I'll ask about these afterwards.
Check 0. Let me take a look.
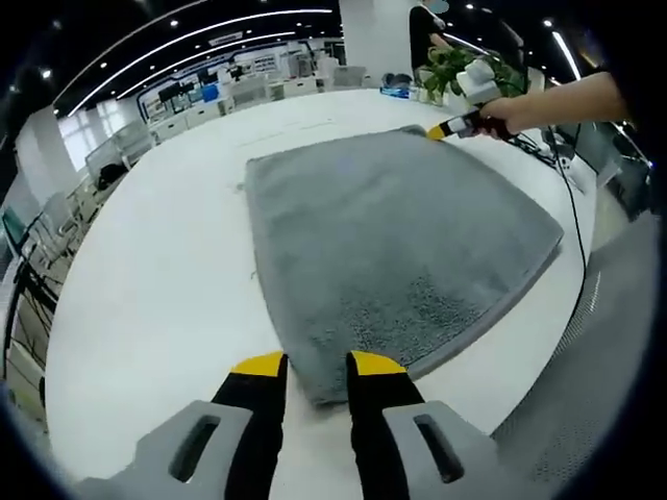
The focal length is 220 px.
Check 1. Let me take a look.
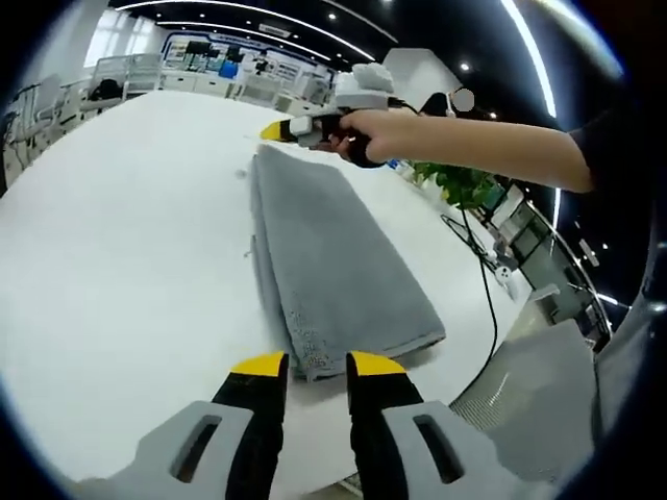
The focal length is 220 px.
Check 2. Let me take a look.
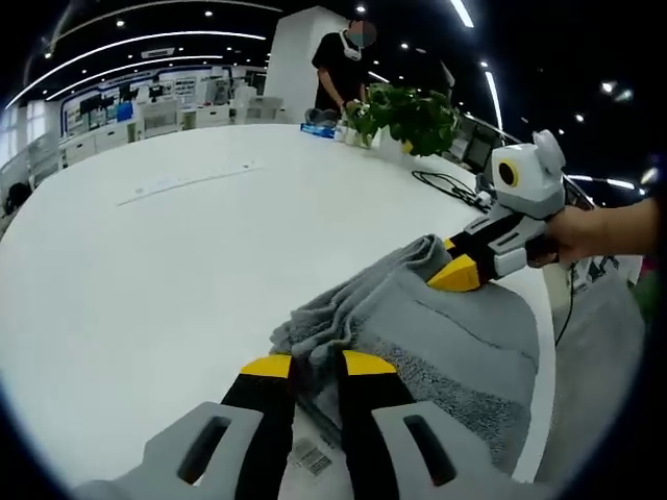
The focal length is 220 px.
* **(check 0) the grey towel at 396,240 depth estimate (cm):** 20
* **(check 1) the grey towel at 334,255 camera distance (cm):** 22
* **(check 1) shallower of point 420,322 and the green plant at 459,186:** point 420,322
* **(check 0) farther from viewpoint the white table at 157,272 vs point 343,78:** point 343,78
